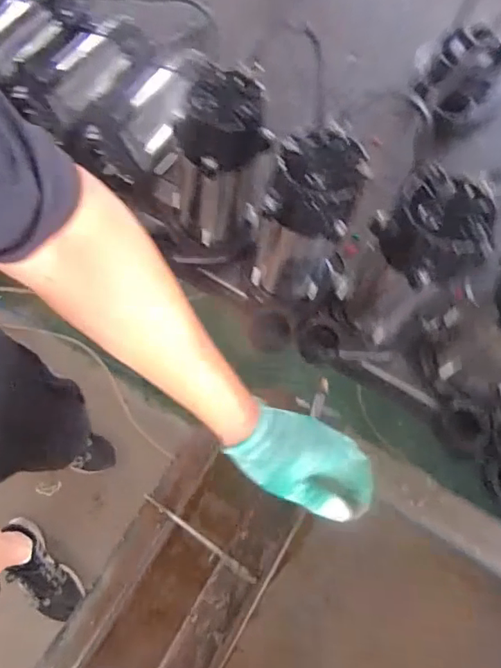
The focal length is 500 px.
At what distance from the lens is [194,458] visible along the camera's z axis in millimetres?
604

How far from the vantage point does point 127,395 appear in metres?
1.387

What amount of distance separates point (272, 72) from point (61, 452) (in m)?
0.747

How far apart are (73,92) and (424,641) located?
2.868 ft

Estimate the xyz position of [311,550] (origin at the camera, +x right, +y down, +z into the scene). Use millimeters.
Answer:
(82, 324, 753)

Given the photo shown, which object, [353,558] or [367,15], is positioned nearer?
[353,558]

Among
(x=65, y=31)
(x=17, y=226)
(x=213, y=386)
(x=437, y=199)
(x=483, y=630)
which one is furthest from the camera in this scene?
(x=65, y=31)

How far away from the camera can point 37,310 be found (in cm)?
138.9

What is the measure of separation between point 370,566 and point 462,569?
0.118 meters

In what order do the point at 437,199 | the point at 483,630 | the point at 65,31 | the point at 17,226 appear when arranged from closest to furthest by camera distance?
the point at 17,226, the point at 437,199, the point at 483,630, the point at 65,31

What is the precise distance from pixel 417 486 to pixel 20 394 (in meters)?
0.582

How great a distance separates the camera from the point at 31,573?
3.574 ft

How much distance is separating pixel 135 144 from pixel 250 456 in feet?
1.433

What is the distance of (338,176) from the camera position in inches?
19.11

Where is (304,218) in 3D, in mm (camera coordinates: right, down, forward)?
(48, -117, 520)

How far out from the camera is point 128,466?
51.99 inches

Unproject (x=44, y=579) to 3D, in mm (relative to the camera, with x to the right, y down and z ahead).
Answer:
(-490, 574, 1099)

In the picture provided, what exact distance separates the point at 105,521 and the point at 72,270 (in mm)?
1079

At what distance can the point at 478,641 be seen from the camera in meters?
0.672

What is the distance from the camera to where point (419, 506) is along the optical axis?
60.8 centimetres

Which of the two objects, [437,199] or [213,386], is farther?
[437,199]

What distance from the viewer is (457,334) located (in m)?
0.645

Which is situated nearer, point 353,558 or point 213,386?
point 213,386
